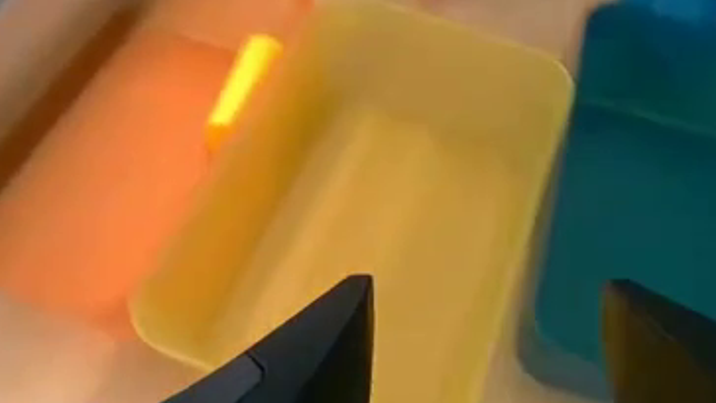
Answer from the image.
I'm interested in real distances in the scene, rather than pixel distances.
distance from point (256, 65) to point (209, 264) is roughly 4.5 inches
distance from point (296, 65) to point (284, 276) is roughly 3.9 inches
distance from point (622, 185) to point (494, 20) is roughly 5.2 inches
